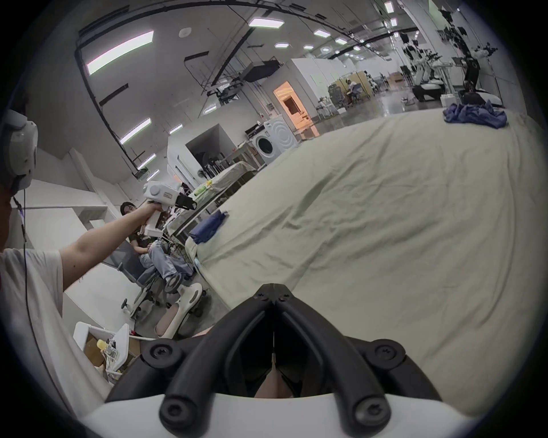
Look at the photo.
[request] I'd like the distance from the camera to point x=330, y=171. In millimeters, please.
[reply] 557
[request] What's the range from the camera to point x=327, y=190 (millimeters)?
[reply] 466
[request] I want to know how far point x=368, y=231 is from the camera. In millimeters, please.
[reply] 272
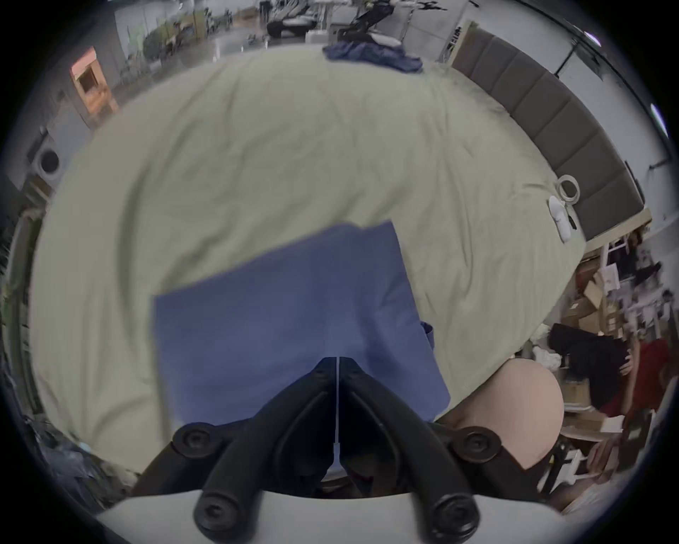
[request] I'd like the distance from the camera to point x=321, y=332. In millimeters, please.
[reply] 170
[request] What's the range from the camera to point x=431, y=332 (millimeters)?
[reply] 177
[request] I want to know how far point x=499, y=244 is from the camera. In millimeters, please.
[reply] 222
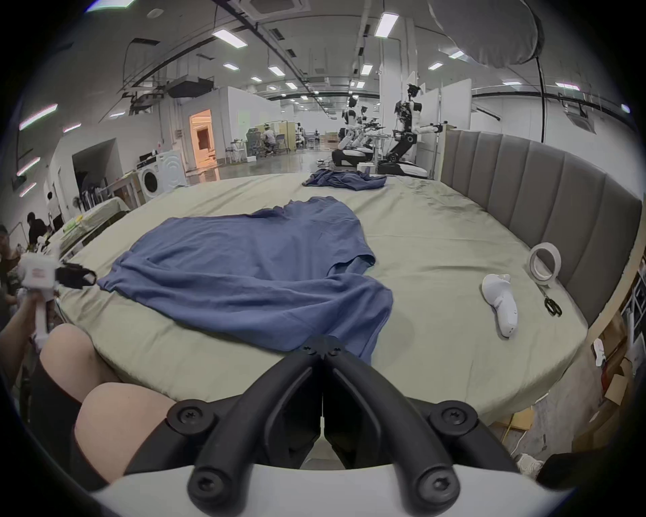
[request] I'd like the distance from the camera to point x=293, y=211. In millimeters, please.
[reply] 530
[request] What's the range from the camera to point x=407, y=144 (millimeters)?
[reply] 2132
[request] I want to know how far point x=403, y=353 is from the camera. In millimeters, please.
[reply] 200
